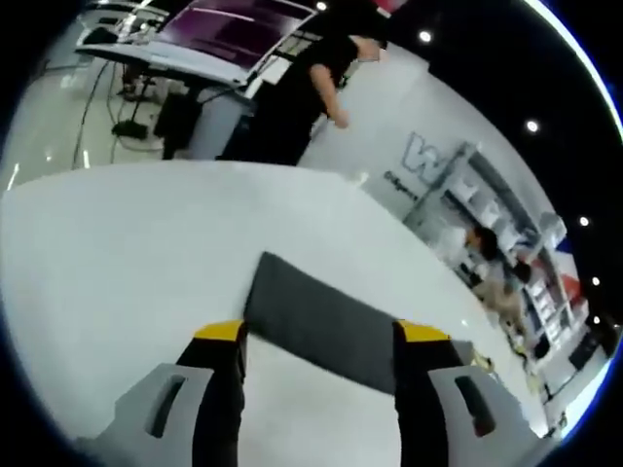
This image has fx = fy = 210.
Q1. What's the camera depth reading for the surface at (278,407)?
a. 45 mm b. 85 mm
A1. b. 85 mm

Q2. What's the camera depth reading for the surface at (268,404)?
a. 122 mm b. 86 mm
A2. b. 86 mm

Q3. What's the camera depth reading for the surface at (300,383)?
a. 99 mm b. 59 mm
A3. a. 99 mm

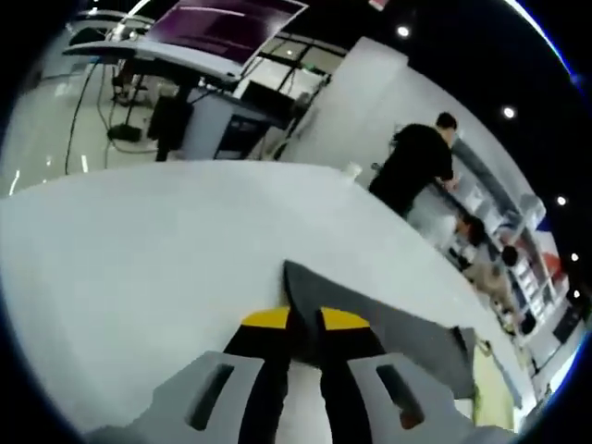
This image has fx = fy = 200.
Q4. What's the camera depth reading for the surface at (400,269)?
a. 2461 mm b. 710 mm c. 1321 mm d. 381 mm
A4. d. 381 mm

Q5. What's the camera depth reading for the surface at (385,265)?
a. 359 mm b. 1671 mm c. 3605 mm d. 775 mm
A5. a. 359 mm

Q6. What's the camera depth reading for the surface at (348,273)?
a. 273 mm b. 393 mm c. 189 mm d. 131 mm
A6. a. 273 mm

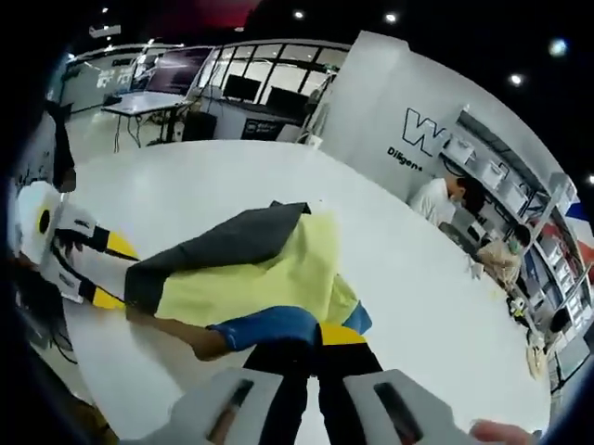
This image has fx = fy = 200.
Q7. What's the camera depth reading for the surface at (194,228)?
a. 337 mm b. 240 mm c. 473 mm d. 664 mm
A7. b. 240 mm

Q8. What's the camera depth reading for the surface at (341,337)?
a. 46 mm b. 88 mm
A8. b. 88 mm

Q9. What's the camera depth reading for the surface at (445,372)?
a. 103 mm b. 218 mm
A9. b. 218 mm

